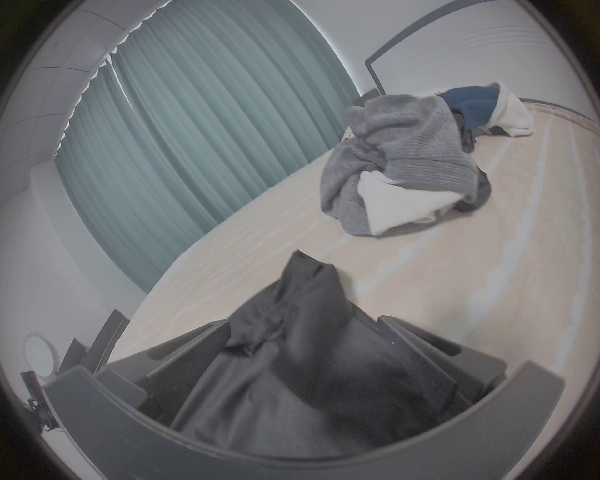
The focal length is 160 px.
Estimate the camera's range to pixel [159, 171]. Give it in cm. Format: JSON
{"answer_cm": 109.0}

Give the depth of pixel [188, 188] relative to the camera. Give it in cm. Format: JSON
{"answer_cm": 121.4}

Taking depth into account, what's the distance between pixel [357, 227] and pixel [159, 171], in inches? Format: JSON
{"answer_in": 67.2}

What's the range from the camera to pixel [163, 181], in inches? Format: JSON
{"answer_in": 44.9}

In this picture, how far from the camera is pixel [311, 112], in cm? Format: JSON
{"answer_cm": 109.9}

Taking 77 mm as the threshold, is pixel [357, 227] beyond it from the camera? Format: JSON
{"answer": true}

